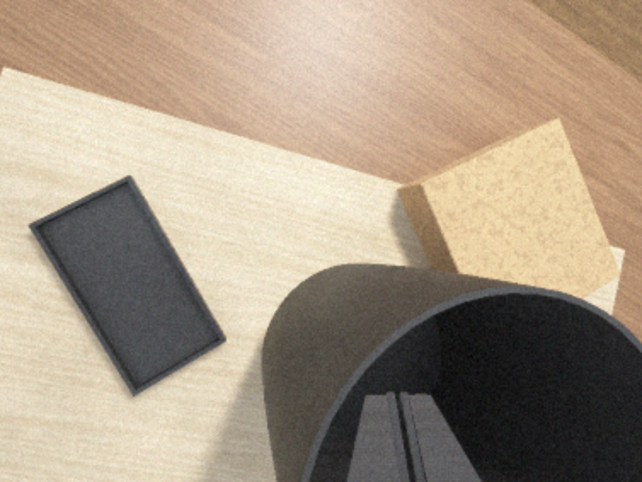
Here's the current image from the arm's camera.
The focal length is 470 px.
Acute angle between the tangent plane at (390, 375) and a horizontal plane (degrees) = 0°
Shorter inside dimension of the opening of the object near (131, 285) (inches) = 2.1 inches
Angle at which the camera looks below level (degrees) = 78°
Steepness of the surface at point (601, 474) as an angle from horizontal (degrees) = 89°
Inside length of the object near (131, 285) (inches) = 4.1 inches
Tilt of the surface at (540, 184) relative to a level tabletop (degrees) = 0°
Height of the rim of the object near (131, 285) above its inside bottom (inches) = 0.3 inches
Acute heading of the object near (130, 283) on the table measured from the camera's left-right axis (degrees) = 61°
